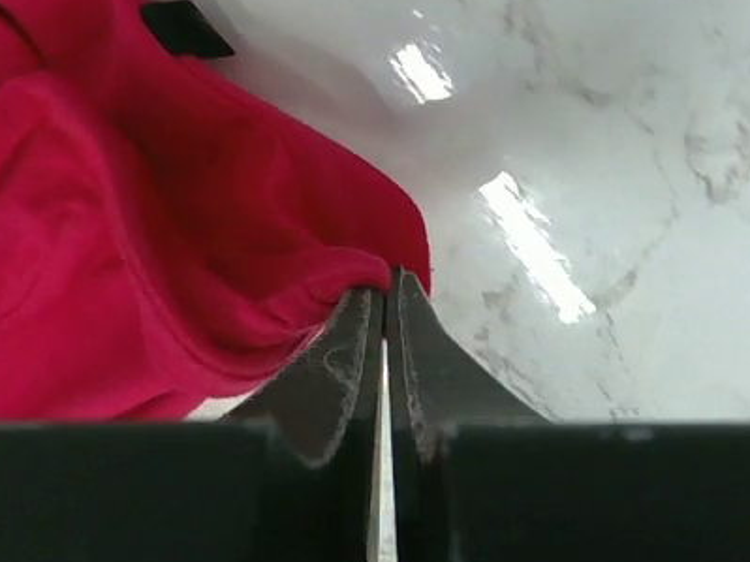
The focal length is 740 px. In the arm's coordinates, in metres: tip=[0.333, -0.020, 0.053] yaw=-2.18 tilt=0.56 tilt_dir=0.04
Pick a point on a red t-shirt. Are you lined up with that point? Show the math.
Red t-shirt: at (57, 222)
Where the gripper would land: (448, 199)
Offset right in the image ≈ -0.117 m
Offset up in the image ≈ -0.019 m
Image right, in the arm's axes = (cos(yaw), sin(yaw)) = (cos(-2.18), sin(-2.18)) = (-0.572, -0.820)
Image up, in the arm's axes = (-sin(yaw), cos(yaw)) = (0.820, -0.572)
Move = offset right × image right + offset up × image up = -0.117 × (-0.572, -0.820) + (-0.019) × (0.820, -0.572) = (0.051, 0.107) m
New position = tip + move = (0.333, -0.020) + (0.051, 0.107) = (0.384, 0.087) m
Length of the move = √(0.051² + 0.107²) = 0.119 m
Lined up (within 0.02 m)? 0.119 ≥ 0.02, so no
